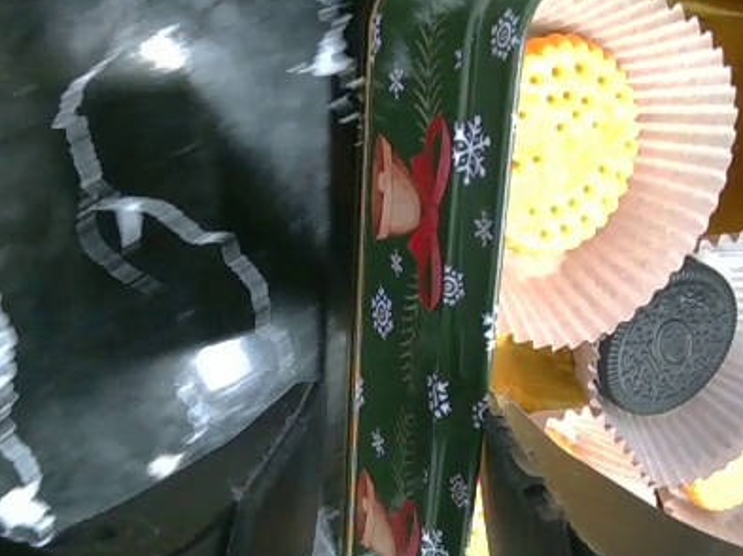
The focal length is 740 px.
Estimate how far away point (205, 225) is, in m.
0.153
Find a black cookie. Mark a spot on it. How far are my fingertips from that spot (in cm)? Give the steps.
Where the fingertips would meet: pixel (399, 413), depth ≈ 14.9 cm
Black cookie: pixel (660, 358), depth ≈ 19.5 cm
Ahead = object depth - fingertip depth = 19.5 - 14.9 = 4.6 cm
Right of the fingertips ≈ 6.9 cm
Down from the fingertips ≈ -0.8 cm
Total distance = √(ahead² + right² + down²) = √(4.6² + 6.9² + (-0.8)²) = 8.3 cm
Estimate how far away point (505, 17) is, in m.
0.108
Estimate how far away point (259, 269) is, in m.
0.162
